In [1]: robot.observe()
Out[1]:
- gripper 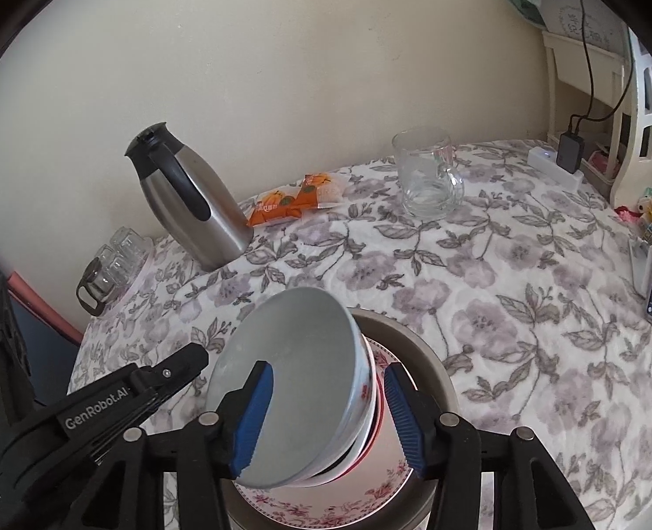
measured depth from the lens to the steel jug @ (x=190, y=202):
32 centimetres
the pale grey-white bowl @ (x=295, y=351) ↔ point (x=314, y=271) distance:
23 centimetres
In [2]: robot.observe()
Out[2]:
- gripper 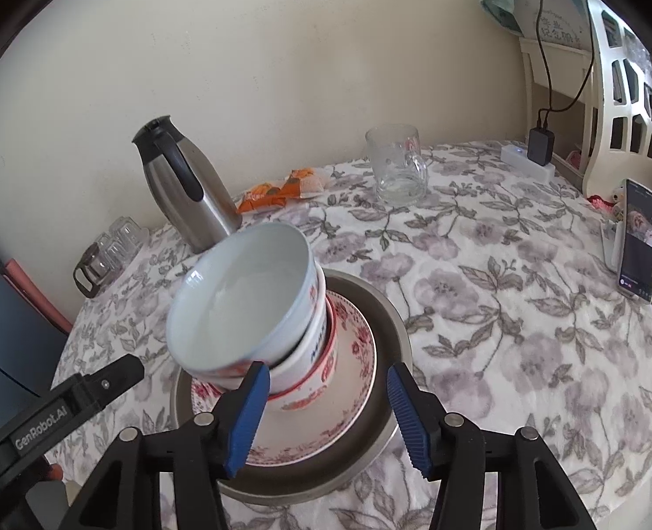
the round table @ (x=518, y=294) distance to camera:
25 centimetres
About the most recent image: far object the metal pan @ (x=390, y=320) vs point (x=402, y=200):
point (x=402, y=200)
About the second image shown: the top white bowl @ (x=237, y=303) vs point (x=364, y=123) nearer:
the top white bowl @ (x=237, y=303)
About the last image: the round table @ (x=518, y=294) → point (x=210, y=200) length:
49 centimetres
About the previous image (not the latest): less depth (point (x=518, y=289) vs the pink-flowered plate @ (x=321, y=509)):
the pink-flowered plate @ (x=321, y=509)
